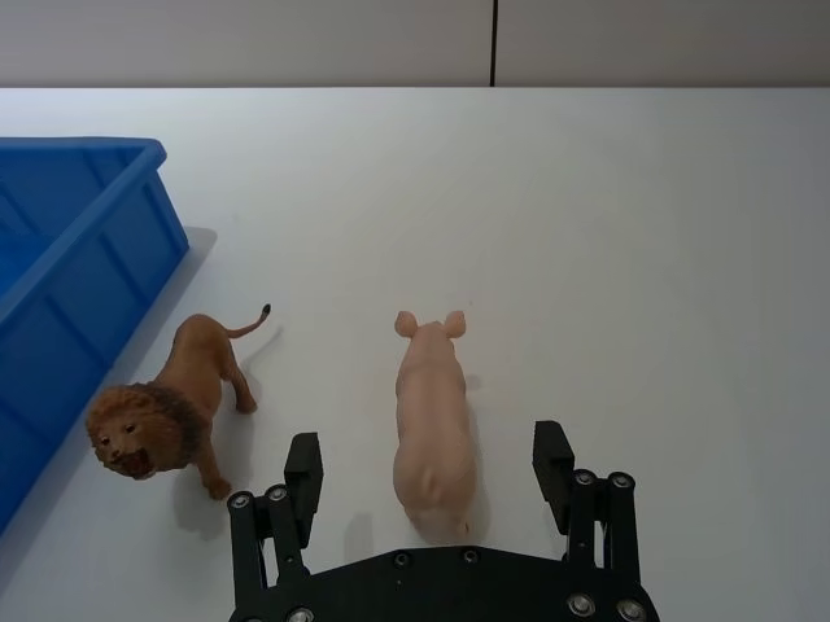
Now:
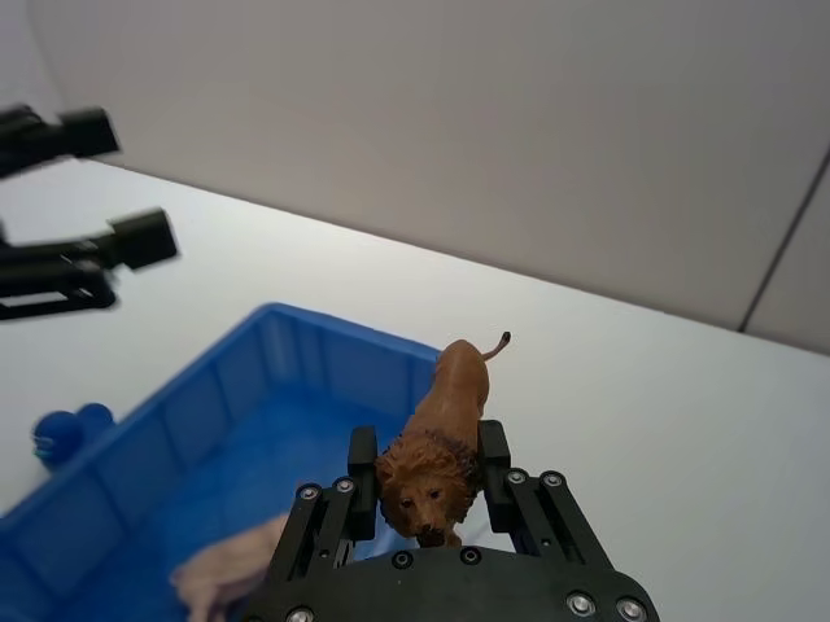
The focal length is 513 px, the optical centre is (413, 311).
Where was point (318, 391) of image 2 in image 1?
[28, 239]
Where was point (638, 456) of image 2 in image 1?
[377, 206]
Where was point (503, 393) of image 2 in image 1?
[242, 190]
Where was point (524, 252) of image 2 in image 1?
[267, 61]
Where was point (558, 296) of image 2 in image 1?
[310, 97]
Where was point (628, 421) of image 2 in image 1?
[370, 182]
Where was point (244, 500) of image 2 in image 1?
out of view
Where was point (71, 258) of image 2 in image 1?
out of view
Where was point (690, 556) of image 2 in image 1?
[419, 270]
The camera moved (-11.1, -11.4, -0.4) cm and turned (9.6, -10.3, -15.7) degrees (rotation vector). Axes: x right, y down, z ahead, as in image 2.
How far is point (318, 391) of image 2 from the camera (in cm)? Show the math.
Match in image 1: (28, 239)
Lens distortion: small
Without the rotation = (28, 239) rotated by (-9.6, 10.3, 15.7) degrees = (180, 250)
Shift in y = 250 - 391 = -141 px
Pixels from centre = 250 - 311 = -61 px
Depth = (focal length × move down - pixels from centre × move ahead) / shift = (513 × (-11.4) - (-61) × (-0.4)) / (-141) = (-5848.2 - 24.4) / (-141) = -5872.6 / (-141) = 41.6 cm
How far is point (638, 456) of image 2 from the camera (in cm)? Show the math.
Match in image 1: (377, 206)
Lens distortion: small
Without the rotation = (377, 206) rotated by (-9.6, 10.3, 15.7) degrees = (486, 299)
Shift in y = 299 - 456 = -157 px
Pixels from centre = 299 - 311 = -12 px
Depth = (focal length × move down - pixels from centre × move ahead) / shift = (513 × (-11.4) - (-12) × (-0.4)) / (-157) = (-5848.2 - 4.8) / (-157) = -5853 / (-157) = 37.3 cm
